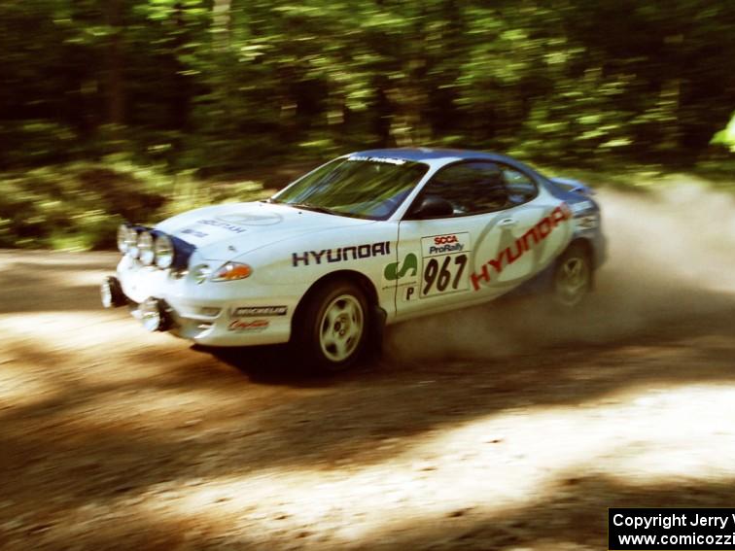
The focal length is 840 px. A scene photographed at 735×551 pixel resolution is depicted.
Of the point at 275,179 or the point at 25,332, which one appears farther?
the point at 275,179

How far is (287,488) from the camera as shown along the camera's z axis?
14.3ft

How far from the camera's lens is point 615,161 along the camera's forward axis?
614 inches

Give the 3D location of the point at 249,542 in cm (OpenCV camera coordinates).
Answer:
(-54, 121, 383)

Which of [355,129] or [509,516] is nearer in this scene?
[509,516]

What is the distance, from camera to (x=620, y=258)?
36.7 ft

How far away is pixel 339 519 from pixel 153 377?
9.15 ft

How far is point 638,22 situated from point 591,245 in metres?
9.26

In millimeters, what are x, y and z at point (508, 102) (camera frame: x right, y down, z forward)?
(2702, -3306, 16088)

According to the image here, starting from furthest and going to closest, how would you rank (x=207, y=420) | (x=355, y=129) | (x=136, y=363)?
(x=355, y=129) → (x=136, y=363) → (x=207, y=420)

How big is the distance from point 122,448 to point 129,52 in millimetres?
14438

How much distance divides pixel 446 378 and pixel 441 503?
2.30m

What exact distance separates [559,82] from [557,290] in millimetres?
8420

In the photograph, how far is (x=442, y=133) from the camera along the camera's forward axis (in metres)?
16.9

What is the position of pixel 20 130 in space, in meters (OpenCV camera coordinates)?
(-6.79, -2.84, 16.57)

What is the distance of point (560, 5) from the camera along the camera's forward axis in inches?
616

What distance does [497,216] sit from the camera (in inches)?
294

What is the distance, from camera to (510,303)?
326 inches

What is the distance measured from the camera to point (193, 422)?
543 centimetres

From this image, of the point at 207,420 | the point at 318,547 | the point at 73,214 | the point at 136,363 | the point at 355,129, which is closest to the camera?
the point at 318,547

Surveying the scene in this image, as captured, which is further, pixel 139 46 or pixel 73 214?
pixel 139 46

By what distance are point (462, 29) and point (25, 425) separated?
1229cm

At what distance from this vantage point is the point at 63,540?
3.93 m
